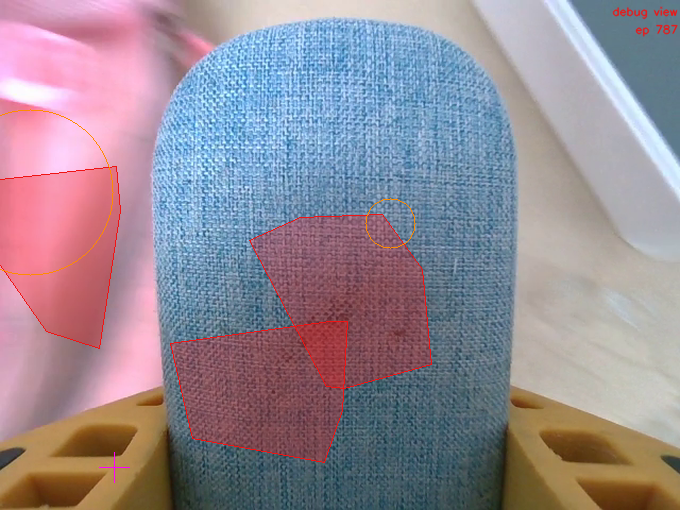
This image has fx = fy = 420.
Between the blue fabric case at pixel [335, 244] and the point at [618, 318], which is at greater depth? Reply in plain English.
The point at [618, 318], by depth.
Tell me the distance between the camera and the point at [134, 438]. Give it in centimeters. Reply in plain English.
I'd estimate 6.4cm.
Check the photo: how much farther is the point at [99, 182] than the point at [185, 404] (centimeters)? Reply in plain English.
Close to 10.9cm.
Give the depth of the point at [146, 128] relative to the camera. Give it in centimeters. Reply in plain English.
Close to 18.2cm.
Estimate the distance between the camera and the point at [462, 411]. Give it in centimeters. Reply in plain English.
Approximately 6.2cm.
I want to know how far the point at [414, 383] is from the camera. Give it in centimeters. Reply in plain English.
About 6.1cm.
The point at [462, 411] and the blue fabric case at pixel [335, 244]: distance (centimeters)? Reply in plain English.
My estimate is 3.1cm.
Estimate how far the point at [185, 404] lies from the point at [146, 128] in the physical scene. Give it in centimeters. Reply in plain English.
Close to 15.5cm.
